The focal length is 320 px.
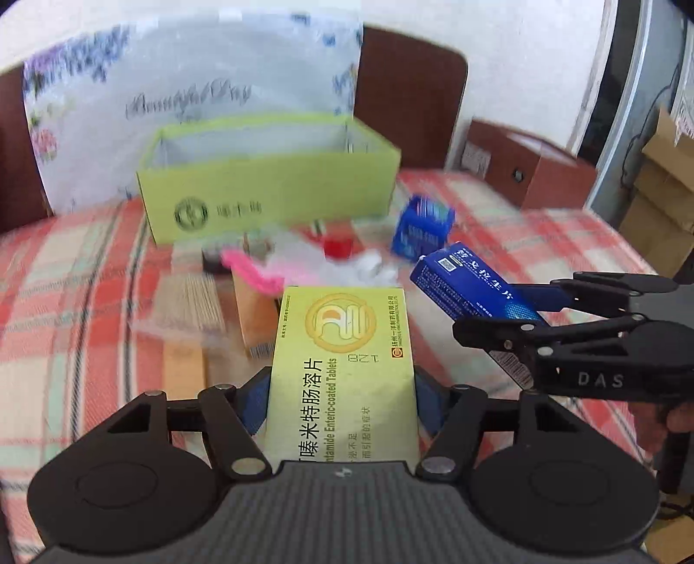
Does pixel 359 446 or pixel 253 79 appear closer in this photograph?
pixel 359 446

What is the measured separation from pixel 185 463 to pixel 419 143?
575 millimetres

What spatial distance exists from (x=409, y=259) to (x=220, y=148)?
0.297m

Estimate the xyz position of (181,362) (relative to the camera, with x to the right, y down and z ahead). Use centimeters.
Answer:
(-11.0, 4.7, 19.7)

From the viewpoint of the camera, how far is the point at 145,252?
0.966 ft

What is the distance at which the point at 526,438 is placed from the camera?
6.3 cm

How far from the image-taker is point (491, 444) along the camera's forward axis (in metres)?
0.200

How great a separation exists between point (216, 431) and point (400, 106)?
526mm

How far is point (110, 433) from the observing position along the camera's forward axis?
6.0cm

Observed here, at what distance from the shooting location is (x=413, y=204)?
330 millimetres

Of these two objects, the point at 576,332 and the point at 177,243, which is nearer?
the point at 576,332

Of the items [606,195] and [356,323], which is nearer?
[356,323]

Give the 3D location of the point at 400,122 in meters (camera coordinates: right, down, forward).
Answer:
(0.096, -0.284, 0.475)

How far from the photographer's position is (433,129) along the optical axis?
50.6cm

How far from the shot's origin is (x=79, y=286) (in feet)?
0.812

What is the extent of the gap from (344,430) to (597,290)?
179mm

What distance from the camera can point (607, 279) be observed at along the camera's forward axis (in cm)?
16.7
